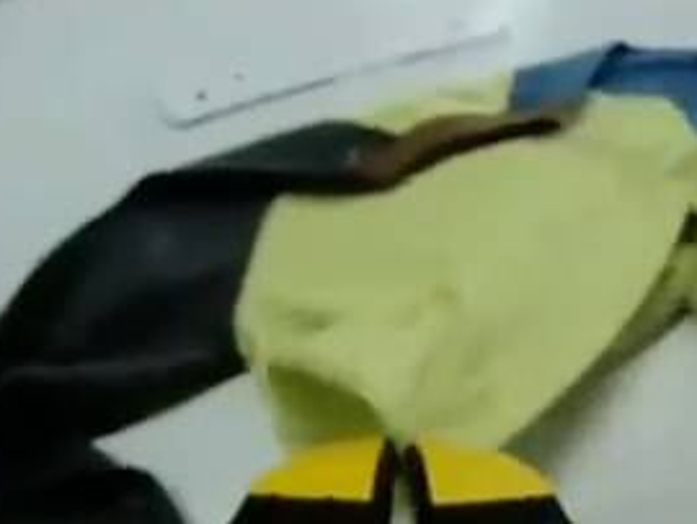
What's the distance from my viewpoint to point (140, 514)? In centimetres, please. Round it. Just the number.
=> 18
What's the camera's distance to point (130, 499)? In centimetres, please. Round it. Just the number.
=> 18
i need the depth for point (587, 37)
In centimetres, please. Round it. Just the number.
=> 44
